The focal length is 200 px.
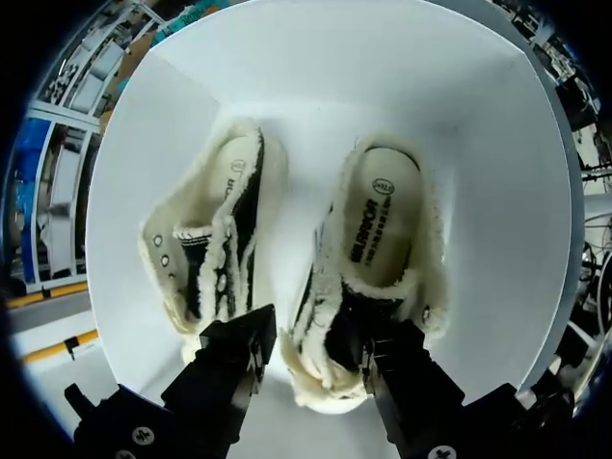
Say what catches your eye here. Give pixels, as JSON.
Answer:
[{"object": "white box", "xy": [479, 143]}]

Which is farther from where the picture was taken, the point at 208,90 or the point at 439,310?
the point at 208,90

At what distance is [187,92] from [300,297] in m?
0.259

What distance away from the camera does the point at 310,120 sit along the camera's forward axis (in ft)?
0.641

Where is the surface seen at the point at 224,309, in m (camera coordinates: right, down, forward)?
(-0.057, 0.054, 0.125)

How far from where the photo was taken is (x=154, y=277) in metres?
0.125

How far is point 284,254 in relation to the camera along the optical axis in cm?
20.0

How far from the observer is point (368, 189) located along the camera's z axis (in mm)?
151

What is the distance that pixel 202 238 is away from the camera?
12.7 centimetres

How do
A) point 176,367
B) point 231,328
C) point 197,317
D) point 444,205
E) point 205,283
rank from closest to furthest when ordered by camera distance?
point 231,328 → point 205,283 → point 197,317 → point 444,205 → point 176,367

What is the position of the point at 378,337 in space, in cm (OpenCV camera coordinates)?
(2.9, 4.4, 7.1)

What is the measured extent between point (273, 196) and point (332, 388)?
16.8 cm

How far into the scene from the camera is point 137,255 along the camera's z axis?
15.0cm

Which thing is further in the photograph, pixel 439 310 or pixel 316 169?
pixel 316 169

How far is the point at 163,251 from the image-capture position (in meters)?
0.135

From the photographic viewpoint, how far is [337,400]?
113 mm

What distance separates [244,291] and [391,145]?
0.167 m

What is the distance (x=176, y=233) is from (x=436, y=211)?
0.181m
